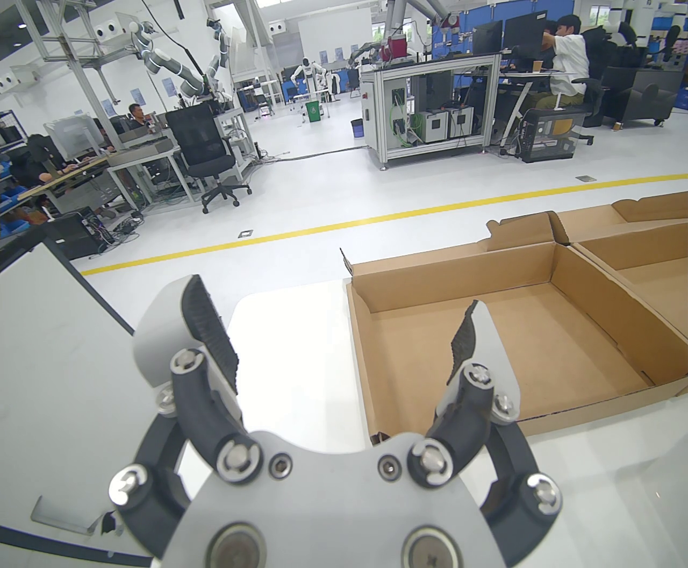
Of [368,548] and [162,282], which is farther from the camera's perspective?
[162,282]

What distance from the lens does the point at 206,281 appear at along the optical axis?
6.274 ft

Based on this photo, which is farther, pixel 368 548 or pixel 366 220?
pixel 366 220

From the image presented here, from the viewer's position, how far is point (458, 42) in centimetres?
291.3

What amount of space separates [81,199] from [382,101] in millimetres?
3609

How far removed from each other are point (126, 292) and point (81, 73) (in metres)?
3.28

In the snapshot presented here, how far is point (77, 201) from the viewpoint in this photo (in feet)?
9.12

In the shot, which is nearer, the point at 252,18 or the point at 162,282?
the point at 162,282

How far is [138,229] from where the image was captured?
2970 millimetres

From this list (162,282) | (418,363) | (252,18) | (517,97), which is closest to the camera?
(418,363)

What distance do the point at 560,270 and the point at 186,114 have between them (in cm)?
366.1

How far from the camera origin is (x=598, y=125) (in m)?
3.04

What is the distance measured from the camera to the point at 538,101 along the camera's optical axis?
2587mm

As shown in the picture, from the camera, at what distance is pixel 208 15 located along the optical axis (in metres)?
3.57

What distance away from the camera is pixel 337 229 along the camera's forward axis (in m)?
2.14

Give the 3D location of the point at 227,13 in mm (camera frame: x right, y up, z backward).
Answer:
(-1917, 4852, -4146)

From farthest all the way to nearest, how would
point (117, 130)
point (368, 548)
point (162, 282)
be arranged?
point (117, 130), point (162, 282), point (368, 548)

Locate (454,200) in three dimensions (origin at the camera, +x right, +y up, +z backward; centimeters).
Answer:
(102.0, 74.8, -217.8)

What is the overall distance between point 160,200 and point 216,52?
97.90 inches

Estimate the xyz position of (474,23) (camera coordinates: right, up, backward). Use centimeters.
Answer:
(166.7, 316.9, -279.4)

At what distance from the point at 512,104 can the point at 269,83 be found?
5.12 m

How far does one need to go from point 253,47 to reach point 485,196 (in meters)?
5.65

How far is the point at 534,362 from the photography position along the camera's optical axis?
0.30 meters
